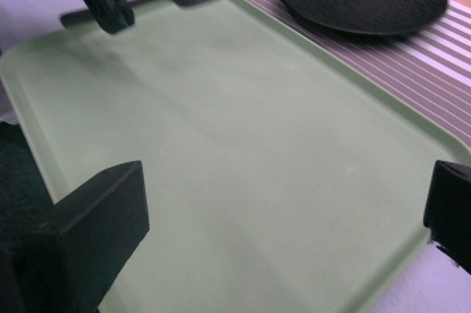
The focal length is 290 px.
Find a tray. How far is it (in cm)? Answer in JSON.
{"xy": [242, 141], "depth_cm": 23.7}
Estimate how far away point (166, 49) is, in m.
0.309
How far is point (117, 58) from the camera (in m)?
0.298
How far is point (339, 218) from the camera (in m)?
0.199
